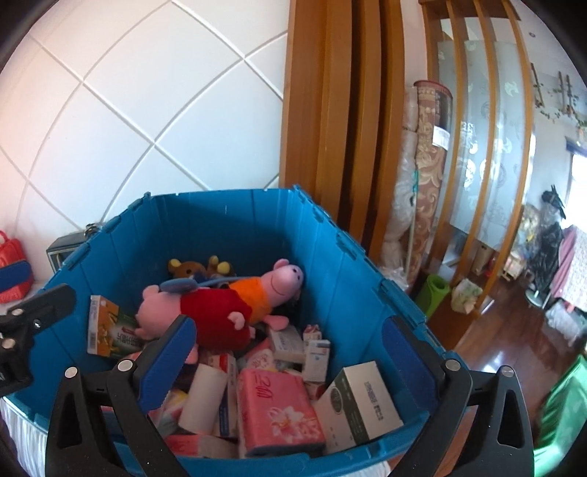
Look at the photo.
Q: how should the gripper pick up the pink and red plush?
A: Grasp it gently around its soft body and lift slowly so it doesn't drag other items along.
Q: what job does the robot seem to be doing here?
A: Picking items from a bin
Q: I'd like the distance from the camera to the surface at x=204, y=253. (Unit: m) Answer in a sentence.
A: The camera is 0.591 m from the surface at x=204, y=253.
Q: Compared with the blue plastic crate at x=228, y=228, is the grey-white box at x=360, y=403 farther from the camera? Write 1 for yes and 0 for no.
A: 0
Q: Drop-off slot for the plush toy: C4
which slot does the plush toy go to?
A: The plush toy goes to slot C4.
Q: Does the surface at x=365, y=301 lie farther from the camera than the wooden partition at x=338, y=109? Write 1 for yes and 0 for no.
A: 0
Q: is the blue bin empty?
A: No, it's holding a pile of mixed items.
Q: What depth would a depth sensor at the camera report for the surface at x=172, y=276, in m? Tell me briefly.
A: Looks like 0.556 m.
